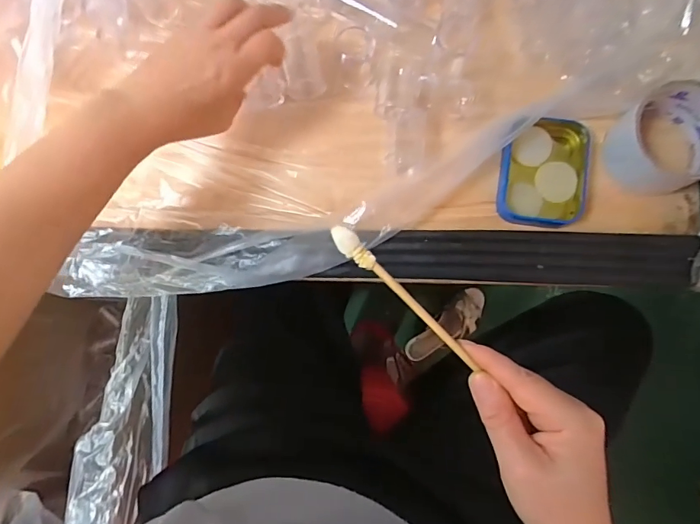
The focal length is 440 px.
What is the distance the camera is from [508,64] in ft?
1.41

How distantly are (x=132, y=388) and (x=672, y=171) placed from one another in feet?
2.03

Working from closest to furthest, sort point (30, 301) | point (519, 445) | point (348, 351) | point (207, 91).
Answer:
point (519, 445)
point (30, 301)
point (207, 91)
point (348, 351)

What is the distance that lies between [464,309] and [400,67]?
769 mm

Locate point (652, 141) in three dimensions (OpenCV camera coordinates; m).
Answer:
(0.301, -0.120, 0.435)

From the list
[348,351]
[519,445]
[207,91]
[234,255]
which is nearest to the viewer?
[519,445]

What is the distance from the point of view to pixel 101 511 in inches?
19.23

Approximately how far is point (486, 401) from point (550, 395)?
3.6 centimetres

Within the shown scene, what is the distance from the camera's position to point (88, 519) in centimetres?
48.9

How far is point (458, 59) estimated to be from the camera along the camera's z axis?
0.43 m

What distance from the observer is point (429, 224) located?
41.2cm

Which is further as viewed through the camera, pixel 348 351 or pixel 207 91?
pixel 348 351

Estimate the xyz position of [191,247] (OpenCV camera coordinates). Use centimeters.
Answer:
(-14.3, -1.3, 39.2)

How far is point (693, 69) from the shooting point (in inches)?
16.41

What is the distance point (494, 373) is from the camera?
10.36 inches

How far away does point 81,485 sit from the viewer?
0.50 metres

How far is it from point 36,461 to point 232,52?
752 millimetres

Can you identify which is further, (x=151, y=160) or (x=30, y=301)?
(x=151, y=160)

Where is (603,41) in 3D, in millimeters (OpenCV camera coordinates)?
(243, -212, 418)

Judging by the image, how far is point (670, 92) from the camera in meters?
0.39

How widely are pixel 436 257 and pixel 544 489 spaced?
20.9 cm

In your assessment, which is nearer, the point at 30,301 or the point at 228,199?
the point at 30,301

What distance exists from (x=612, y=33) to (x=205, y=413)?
0.58m
